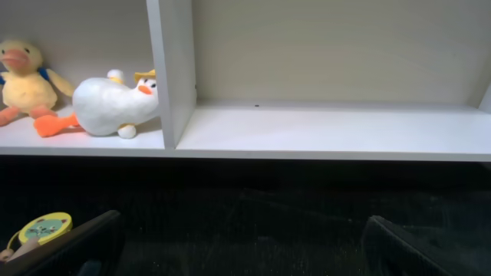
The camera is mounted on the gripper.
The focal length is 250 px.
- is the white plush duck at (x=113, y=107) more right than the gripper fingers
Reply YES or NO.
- NO.
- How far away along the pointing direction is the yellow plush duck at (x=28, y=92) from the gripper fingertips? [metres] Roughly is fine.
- 0.27 m.
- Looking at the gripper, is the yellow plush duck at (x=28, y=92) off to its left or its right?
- Left.
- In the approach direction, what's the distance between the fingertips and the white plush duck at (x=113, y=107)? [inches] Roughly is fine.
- 9 in.
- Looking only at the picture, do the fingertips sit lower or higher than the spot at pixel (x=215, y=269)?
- Higher.
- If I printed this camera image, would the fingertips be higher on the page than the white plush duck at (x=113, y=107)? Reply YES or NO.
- NO.
